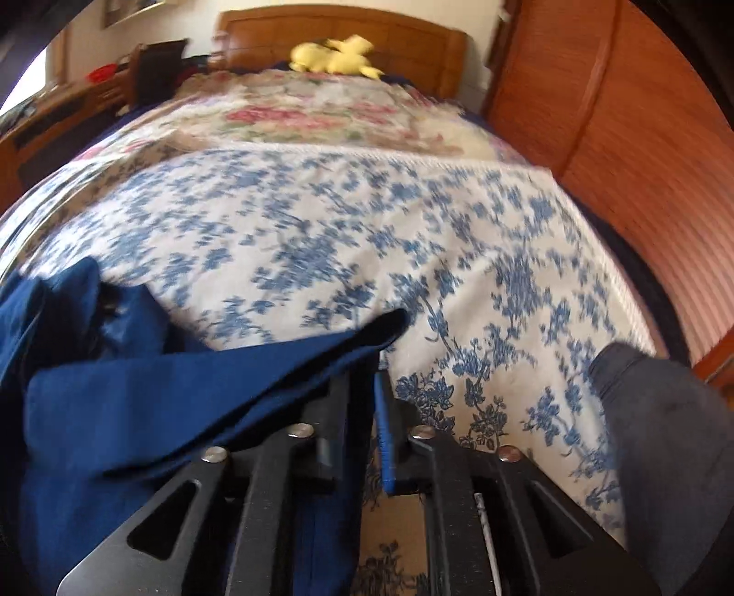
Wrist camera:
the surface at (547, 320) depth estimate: 9.8 inches.
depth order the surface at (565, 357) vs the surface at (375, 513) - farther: The surface at (565, 357).
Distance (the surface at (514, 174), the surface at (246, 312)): 19.4 inches.
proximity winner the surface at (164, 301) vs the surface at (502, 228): The surface at (164, 301).
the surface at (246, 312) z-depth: 8.4 inches.
